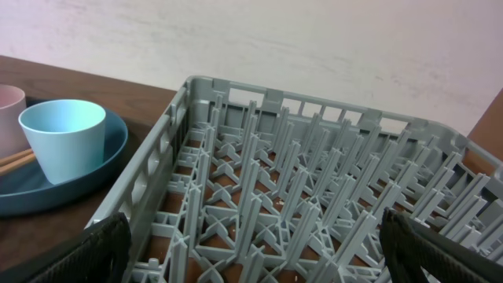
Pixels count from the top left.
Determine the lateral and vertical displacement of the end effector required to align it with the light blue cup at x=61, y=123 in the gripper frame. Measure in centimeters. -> 21.8 to the left, 3.2 down
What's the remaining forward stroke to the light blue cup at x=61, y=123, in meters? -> 0.200
